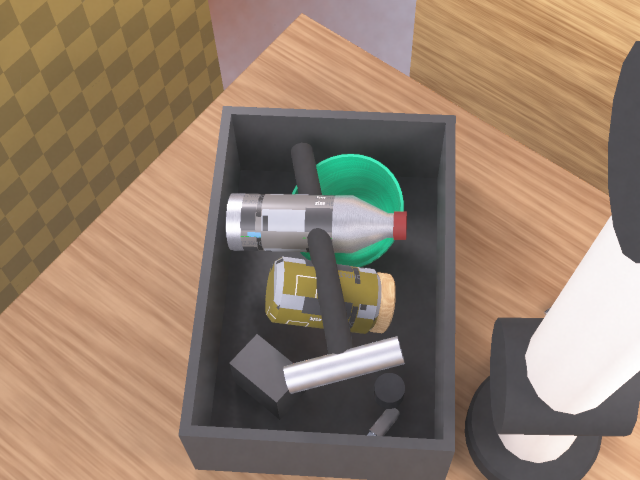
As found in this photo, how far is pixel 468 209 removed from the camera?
1193mm

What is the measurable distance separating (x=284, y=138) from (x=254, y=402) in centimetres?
30.3

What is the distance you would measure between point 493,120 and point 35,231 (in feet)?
2.699

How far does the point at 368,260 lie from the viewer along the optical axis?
106.7 centimetres

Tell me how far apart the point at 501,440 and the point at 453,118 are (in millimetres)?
352

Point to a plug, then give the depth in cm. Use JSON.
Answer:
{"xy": [384, 422], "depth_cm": 105.4}

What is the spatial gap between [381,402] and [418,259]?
0.192 metres

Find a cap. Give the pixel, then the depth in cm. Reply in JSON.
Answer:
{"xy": [389, 390], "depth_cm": 104.4}

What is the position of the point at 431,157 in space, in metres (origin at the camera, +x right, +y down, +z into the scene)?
(0.130, -0.096, 1.171)

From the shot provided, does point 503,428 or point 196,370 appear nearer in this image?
point 503,428

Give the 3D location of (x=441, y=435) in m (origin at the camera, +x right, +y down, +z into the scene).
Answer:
(0.117, 0.188, 0.967)

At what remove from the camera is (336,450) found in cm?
95.7

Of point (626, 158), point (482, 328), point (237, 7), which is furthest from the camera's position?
point (237, 7)

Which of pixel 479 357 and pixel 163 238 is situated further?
pixel 163 238

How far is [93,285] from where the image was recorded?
1.157 m

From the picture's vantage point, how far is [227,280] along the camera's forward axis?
3.780 feet

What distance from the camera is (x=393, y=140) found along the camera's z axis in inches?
45.07

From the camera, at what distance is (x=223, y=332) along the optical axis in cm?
112.2

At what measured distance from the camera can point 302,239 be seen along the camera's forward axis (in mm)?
1039
